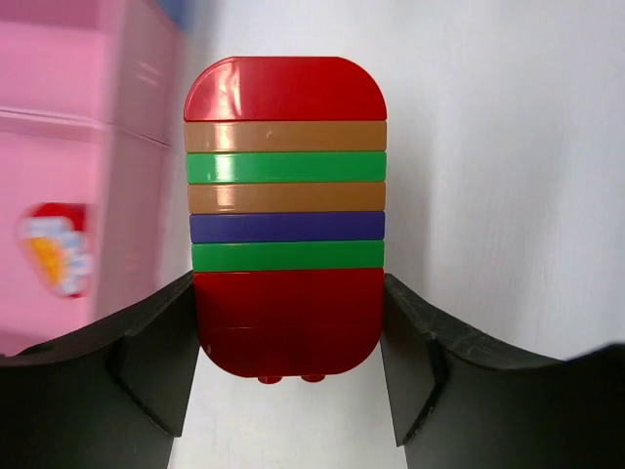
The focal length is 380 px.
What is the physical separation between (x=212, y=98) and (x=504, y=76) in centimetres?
20.3

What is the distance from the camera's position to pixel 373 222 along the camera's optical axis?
0.12m

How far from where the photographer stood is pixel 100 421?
7.2 cm

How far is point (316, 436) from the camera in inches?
10.37

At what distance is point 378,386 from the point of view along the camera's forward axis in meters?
0.26

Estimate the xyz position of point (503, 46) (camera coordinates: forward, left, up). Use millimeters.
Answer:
(235, -123, 119)

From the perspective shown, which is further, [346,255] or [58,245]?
[58,245]

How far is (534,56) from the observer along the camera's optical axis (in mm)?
234

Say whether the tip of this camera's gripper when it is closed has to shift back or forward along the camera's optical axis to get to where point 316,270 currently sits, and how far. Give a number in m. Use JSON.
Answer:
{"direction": "back", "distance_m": 0.024}

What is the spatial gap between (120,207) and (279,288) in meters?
0.13

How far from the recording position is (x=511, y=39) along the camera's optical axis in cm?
23.5

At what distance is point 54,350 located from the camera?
0.240 ft

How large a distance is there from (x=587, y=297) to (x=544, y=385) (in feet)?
0.81

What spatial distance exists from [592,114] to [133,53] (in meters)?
0.27

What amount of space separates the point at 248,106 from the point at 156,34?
0.487ft

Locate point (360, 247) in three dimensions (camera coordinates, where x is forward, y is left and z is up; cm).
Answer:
(12.5, -1.8, -0.3)

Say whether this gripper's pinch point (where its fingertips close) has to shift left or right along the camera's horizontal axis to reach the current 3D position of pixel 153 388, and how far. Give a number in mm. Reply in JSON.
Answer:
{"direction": "left", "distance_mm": 33}

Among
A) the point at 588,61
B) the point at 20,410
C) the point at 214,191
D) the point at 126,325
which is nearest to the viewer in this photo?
the point at 20,410

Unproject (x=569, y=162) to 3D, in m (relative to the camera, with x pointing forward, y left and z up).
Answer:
(0.235, -0.164, 0.047)

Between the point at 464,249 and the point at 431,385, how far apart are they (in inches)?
7.13

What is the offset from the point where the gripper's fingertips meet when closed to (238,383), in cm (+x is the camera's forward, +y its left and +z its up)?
(11.8, 4.1, -8.5)

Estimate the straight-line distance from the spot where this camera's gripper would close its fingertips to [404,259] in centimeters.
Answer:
12.3

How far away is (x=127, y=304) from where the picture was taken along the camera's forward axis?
231 mm

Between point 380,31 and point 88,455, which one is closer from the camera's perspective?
point 88,455

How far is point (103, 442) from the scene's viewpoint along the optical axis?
74mm

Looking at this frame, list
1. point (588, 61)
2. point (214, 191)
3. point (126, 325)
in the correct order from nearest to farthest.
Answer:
point (126, 325)
point (214, 191)
point (588, 61)

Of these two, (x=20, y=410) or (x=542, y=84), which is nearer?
(x=20, y=410)
